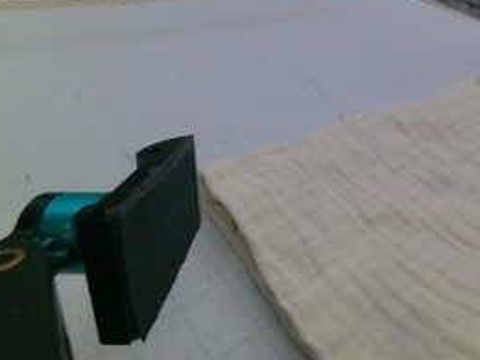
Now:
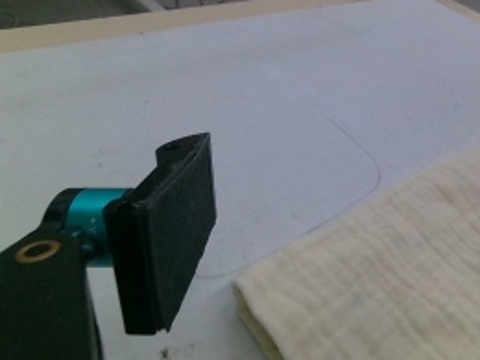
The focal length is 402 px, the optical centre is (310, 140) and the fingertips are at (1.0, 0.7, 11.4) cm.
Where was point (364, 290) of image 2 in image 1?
[318, 189]
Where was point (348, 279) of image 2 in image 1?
[302, 178]
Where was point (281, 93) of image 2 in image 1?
[253, 53]
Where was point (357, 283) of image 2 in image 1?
[311, 182]
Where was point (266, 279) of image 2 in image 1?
[226, 170]
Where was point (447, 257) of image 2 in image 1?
[398, 172]
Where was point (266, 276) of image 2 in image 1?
[227, 168]
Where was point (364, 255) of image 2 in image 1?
[319, 162]
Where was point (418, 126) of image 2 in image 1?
[380, 81]
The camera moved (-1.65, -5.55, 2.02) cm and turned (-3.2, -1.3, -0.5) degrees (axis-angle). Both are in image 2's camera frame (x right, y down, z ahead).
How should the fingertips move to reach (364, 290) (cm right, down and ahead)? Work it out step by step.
Match in image 1: (318, 189)
Lens distortion: small
Without the rotation = (318, 189) rotated by (3.2, 1.3, 0.5) degrees = (327, 166)
Parallax in y = 166 - 290 = -124 px
Pixels from centre = 166 - 140 = 26 px
Depth = (focal length * move down - pixels from centre * move ahead) / parallax = (402 * (-5.55) - 26 * 2.02) / (-124) = (-2231.1 - 52.52) / (-124) = -2283.62 / (-124) = 18.4 cm
Right of the camera = (x - centre x) * depth / focal length = (364 - 310) * 18.4 / 402 = 2.5 cm
Down from the camera = (y - centre y) * depth / focal length = (290 - 140) * 18.4 / 402 = 6.9 cm
Offset = (right, down, depth) - fingertips = (2.5, 6.9, 18.4) - (1.0, 0.7, 11.4) = (1.5, 6.2, 7.0) cm
Would closing now pinch that exact spot? no
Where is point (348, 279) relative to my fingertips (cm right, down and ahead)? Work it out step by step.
Match in image 1: (302, 178)
Lens distortion: small
Without the rotation = (302, 178) rotated by (3.2, 1.3, 0.5) degrees = (311, 155)
Parallax in y = 155 - 279 = -124 px
Pixels from centre = 155 - 140 = 15 px
Depth = (focal length * move down - pixels from centre * move ahead) / parallax = (402 * (-5.55) - 15 * 2.02) / (-124) = (-2231.1 - 30.3) / (-124) = -2261.4 / (-124) = 18.2 cm
Right of the camera = (x - centre x) * depth / focal length = (348 - 310) * 18.2 / 402 = 1.7 cm
Down from the camera = (y - centre y) * depth / focal length = (279 - 140) * 18.2 / 402 = 6.3 cm
Offset = (right, down, depth) - fingertips = (1.7, 6.3, 18.2) - (1.0, 0.7, 11.4) = (0.7, 5.6, 6.8) cm
Would closing now pinch that exact spot? no
